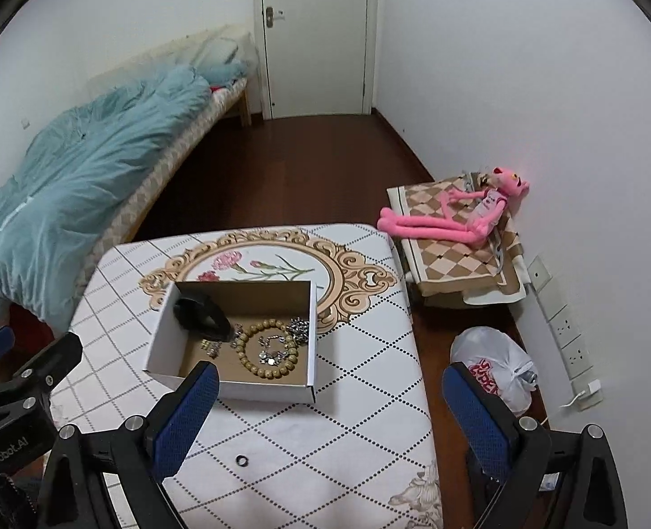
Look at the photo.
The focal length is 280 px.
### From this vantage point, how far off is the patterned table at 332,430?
10.1 in.

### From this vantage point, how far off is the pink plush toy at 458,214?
33.3 in.

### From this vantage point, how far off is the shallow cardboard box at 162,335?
10.5 in.

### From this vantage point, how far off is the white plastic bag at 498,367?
21.4 in.

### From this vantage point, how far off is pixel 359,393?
11.1 in.

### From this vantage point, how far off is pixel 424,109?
48.8 in.

